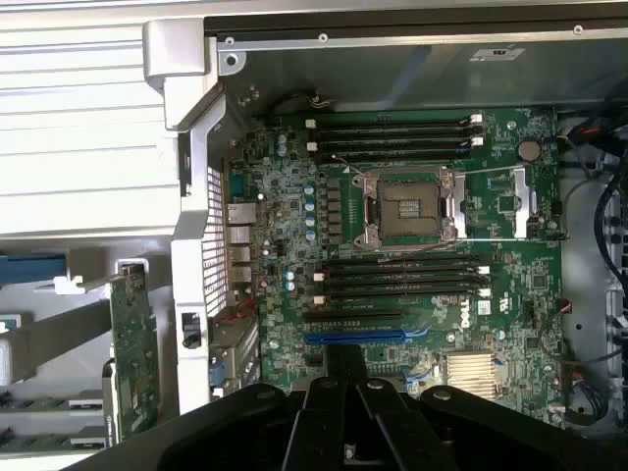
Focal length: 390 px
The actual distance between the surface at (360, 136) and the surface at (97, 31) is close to 28 cm.
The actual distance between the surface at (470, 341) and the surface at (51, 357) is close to 35 cm.
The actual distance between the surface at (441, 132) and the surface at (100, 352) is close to 39 cm.
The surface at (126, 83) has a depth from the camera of 38 cm.
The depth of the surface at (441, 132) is 35 cm.
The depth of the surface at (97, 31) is 38 cm.
